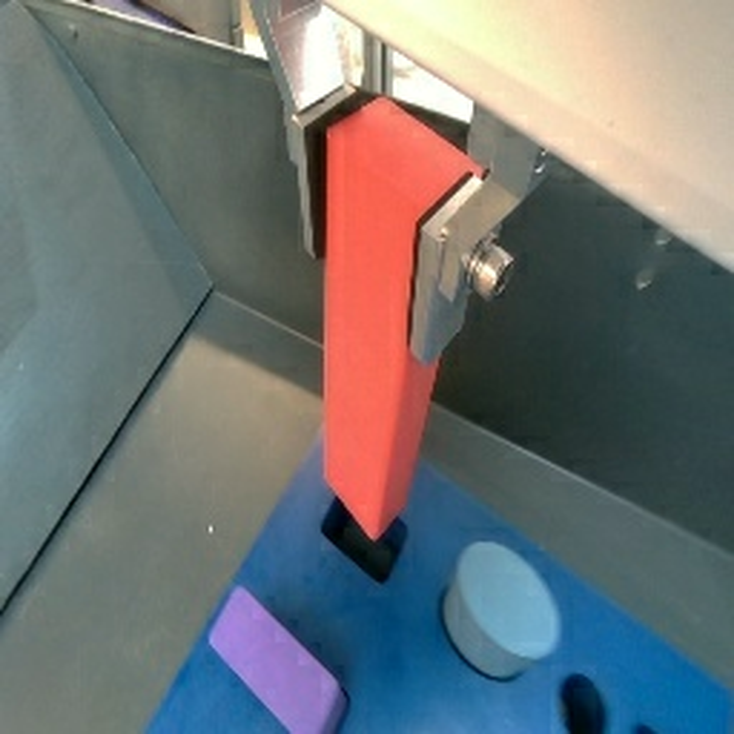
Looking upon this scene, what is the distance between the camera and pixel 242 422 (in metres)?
0.333

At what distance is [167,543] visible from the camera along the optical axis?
29.7cm

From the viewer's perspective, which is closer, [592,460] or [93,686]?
[93,686]

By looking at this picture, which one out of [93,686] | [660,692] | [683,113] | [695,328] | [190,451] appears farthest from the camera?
[190,451]

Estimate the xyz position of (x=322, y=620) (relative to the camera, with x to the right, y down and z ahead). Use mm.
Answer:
(-18, 97, 228)

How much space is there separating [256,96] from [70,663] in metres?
0.288

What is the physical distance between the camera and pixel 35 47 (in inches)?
12.79

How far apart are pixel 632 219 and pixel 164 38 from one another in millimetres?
298

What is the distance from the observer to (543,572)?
0.767 feet

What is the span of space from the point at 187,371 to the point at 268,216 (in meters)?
0.113

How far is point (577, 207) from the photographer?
0.759 feet

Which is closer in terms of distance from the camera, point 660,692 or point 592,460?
point 660,692

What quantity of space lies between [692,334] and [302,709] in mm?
235

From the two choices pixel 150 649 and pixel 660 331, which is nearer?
pixel 660 331

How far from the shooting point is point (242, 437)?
0.328 meters

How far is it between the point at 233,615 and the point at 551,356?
212 millimetres

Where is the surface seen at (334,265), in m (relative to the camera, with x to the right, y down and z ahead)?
(-0.008, -0.025, 0.147)

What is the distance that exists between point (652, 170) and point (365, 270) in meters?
0.083

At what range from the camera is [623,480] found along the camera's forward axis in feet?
0.962

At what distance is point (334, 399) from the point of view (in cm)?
18.3

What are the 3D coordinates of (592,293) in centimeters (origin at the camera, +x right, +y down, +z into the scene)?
(13.1, -3.1, 24.9)

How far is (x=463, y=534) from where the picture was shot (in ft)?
0.800

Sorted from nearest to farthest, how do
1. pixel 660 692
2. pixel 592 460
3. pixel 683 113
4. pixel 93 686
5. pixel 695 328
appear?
1. pixel 683 113
2. pixel 660 692
3. pixel 695 328
4. pixel 93 686
5. pixel 592 460
